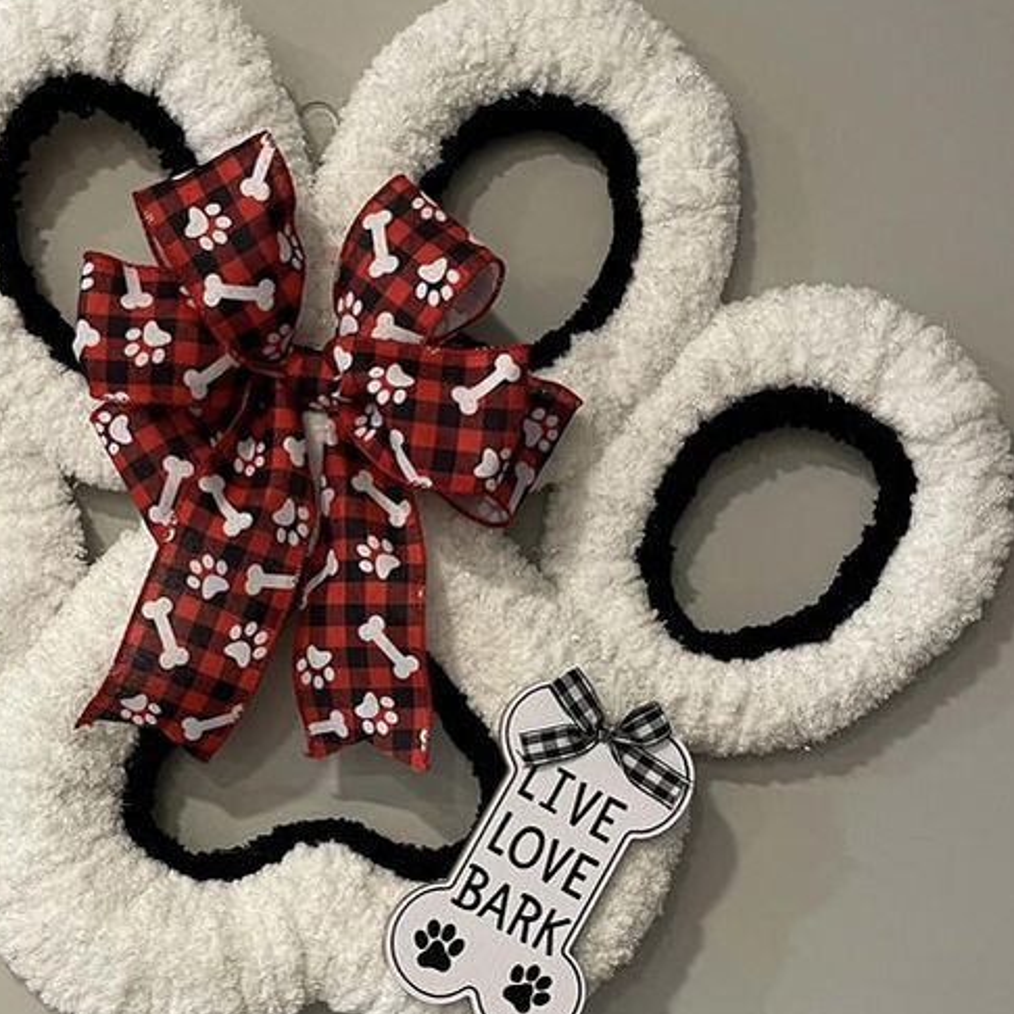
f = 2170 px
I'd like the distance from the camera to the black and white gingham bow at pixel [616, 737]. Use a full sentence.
From the viewpoint of this photo, the black and white gingham bow at pixel [616, 737] is 84.3 cm away.
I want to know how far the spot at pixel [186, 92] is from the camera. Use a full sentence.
The spot at pixel [186, 92] is at a depth of 83.1 cm.
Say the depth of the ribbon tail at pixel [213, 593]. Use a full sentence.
From the viewpoint of this photo, the ribbon tail at pixel [213, 593] is 81.9 cm away.
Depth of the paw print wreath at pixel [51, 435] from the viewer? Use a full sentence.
Relative to the camera, the paw print wreath at pixel [51, 435] sits at a depth of 85.4 cm.
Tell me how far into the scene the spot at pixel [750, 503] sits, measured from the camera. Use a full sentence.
The spot at pixel [750, 503] appears at a camera distance of 88.0 cm.
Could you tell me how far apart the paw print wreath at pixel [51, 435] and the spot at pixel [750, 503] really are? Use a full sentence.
The 3D distance between the paw print wreath at pixel [51, 435] and the spot at pixel [750, 503] comes to 28.3 cm.
